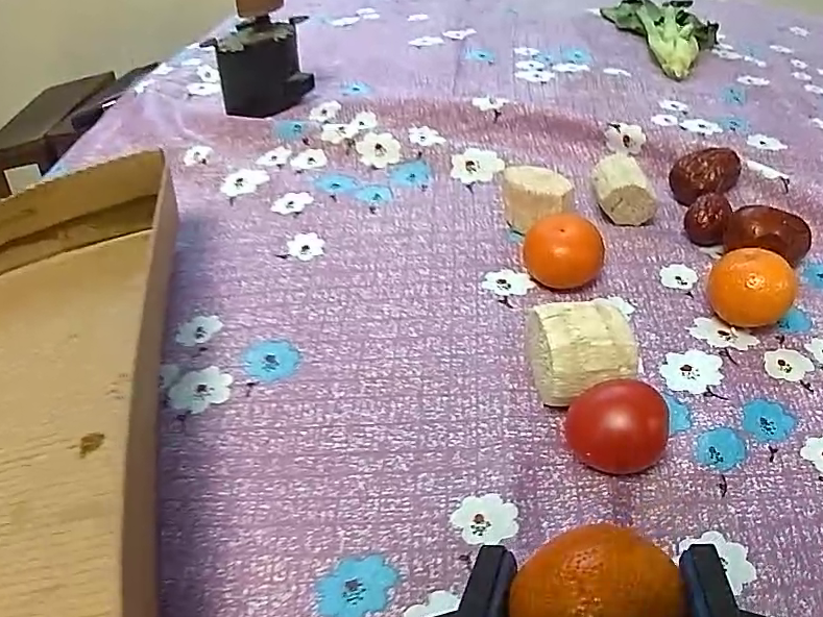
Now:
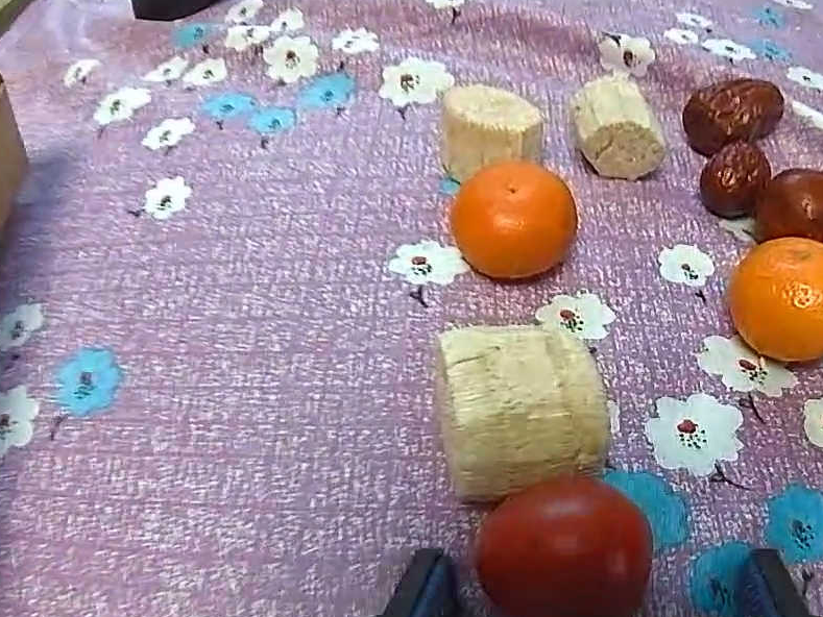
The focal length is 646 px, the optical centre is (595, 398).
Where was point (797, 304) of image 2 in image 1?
[749, 286]
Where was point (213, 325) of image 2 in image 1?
[364, 323]
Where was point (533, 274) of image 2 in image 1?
[578, 285]
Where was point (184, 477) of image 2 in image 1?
[360, 410]
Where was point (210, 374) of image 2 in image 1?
[369, 351]
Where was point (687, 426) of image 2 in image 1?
[686, 368]
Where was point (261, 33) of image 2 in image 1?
[350, 130]
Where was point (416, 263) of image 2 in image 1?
[500, 283]
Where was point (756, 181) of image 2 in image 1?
[722, 218]
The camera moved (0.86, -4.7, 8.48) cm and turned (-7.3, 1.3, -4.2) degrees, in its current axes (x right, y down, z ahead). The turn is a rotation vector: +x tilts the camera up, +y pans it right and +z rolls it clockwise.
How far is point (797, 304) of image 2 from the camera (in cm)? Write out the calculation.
In image 1: (749, 286)
Lens distortion: too large to triangulate
Estimated depth ≈ 15.6 cm
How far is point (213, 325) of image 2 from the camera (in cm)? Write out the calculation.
In image 1: (364, 323)
Lens distortion: too large to triangulate
Estimated depth ≈ 14.8 cm
